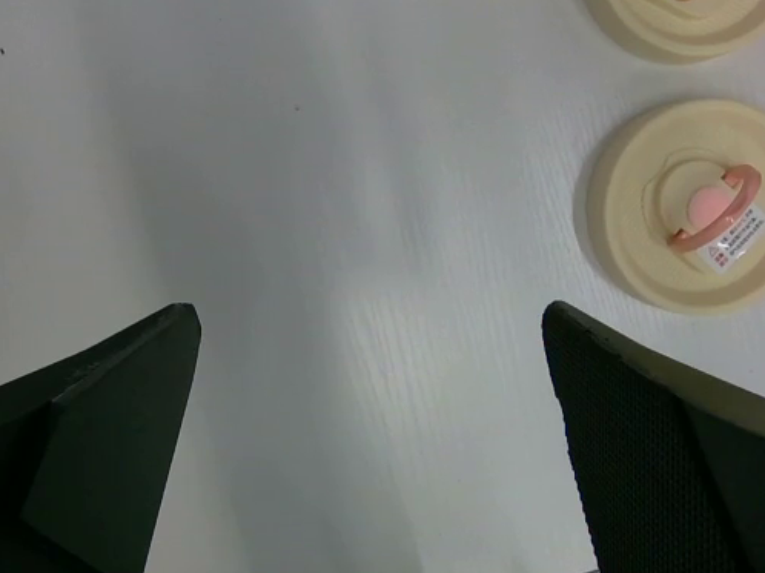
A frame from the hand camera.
- Is the small printed label seen at (724, 254) on the left or right of the gripper as seen in the photo? Reply in plain English.
- It's right for the small printed label seen at (724, 254).
- Is the cream round lid seen at (699, 189) located at the right of the gripper, in this picture? Write 1 for yes and 0 for no.
- 1
- how much further forward from the jaw tips to the pink handle
In centimeters, please. Round it. Reply in plain English.
- About 14 cm.
- lateral delta fingertips to the pink handle
In centimeters, please. Round it. Reply in plain English.
- From here, 19 cm to the right.
- How far is the small printed label seen at (724, 254) from where the picture was taken, in centimeters? Round it. Reply in plain English.
- Roughly 32 cm from the viewpoint.
